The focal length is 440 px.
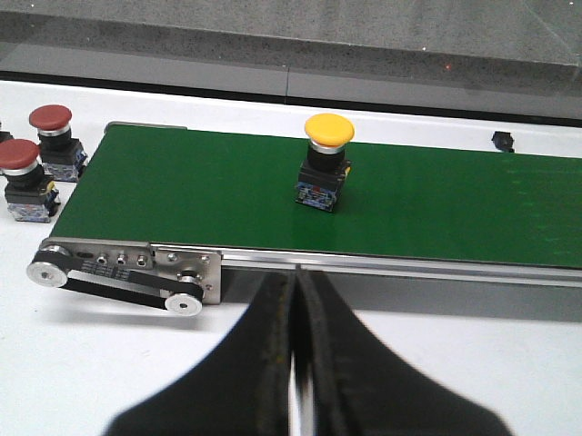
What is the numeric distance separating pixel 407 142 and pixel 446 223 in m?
0.231

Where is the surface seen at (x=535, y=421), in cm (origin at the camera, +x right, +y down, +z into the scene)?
(18.0, 16.5, 33.1)

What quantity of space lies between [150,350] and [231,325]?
6.6 cm

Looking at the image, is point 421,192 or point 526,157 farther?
point 526,157

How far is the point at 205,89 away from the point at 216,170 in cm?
25.8

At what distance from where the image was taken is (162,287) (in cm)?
33.1

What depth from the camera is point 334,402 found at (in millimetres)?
67

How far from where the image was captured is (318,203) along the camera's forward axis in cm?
37.4

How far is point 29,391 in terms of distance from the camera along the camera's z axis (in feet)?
1.038

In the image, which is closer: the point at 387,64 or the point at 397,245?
the point at 397,245

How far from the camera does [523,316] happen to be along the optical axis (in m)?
0.400

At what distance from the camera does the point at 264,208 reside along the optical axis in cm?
37.4

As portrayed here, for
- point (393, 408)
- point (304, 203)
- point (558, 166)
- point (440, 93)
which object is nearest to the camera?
point (393, 408)

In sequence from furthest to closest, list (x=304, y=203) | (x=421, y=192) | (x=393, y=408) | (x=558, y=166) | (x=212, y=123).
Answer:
(x=212, y=123) → (x=558, y=166) → (x=421, y=192) → (x=304, y=203) → (x=393, y=408)

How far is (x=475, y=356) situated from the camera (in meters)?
0.367

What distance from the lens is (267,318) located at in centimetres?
9.1

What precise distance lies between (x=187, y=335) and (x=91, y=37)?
41.4cm

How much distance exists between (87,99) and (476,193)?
49.1 cm

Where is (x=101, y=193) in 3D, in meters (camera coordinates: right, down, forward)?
(-0.157, -0.003, 0.369)

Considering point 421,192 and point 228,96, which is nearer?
point 421,192

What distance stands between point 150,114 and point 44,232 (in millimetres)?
216

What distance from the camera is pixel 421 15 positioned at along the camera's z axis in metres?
0.657

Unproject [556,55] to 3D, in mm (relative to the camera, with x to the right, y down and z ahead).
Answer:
(348, -187, 590)
